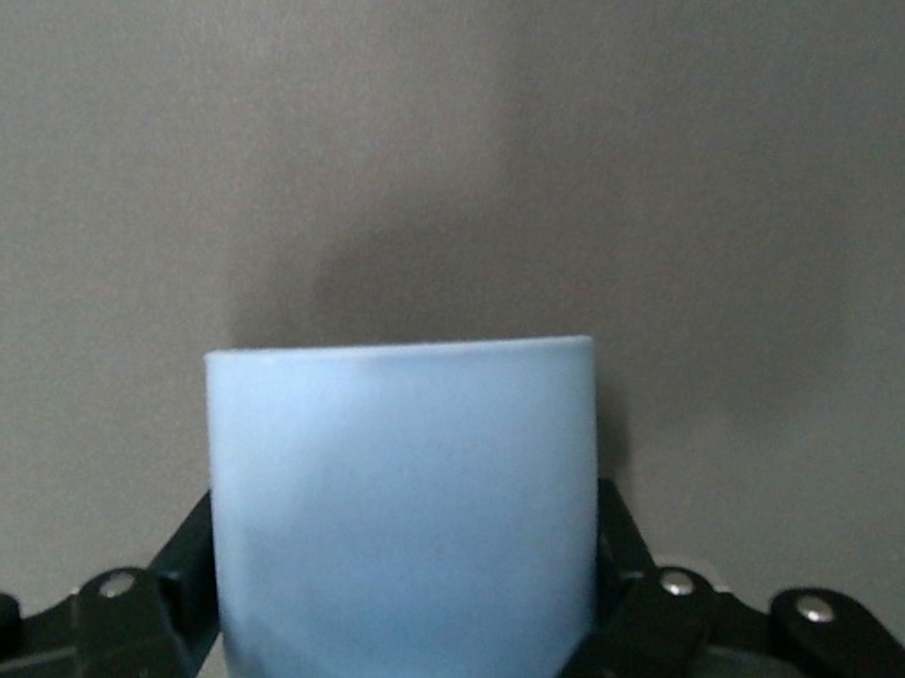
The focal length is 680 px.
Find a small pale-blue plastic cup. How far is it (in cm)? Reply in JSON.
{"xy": [404, 486], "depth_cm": 10.1}
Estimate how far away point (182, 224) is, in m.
0.177
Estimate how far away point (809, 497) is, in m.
0.175
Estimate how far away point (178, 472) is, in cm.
17.8
